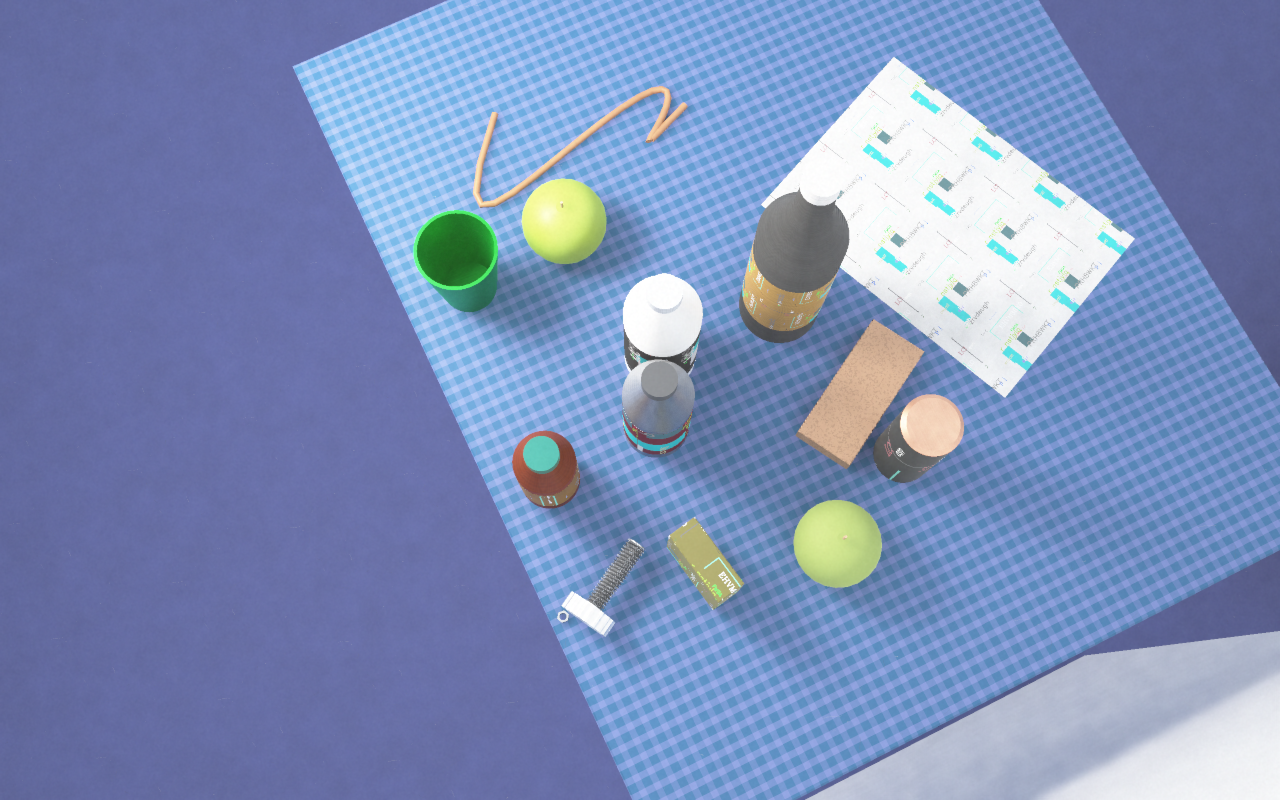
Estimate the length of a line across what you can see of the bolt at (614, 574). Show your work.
True size: about 8.6 cm
Endpoints: (582, 621), (637, 543)
Size in pixels = sqrt((637 - 582)^2 + (621 - 543)^2) = 95 px
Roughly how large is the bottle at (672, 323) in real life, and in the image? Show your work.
True size: about 6.5 cm
Endpoints: (623, 321), (700, 325)
Size in pixels = sqrt((700 - 623)^2 + (325 - 321)^2) = 77 px
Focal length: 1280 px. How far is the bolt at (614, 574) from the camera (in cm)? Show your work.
Depth = focal length * true size / size in pixels = 1280 * 8.6 / 95 = 115.9 cm
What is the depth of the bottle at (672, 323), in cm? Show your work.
Depth = focal length * true size / size in pixels = 1280 * 6.5 / 77 = 108.1 cm
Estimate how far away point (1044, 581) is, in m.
1.16
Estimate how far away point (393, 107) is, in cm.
127.3
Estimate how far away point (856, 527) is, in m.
1.11
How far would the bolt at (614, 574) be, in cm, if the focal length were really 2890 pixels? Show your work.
Depth = focal length * true size / size in pixels = 2890 * 8.6 / 95 = 261.6 cm
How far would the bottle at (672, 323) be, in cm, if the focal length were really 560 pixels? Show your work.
Depth = focal length * true size / size in pixels = 560 * 6.5 / 77 = 47.3 cm
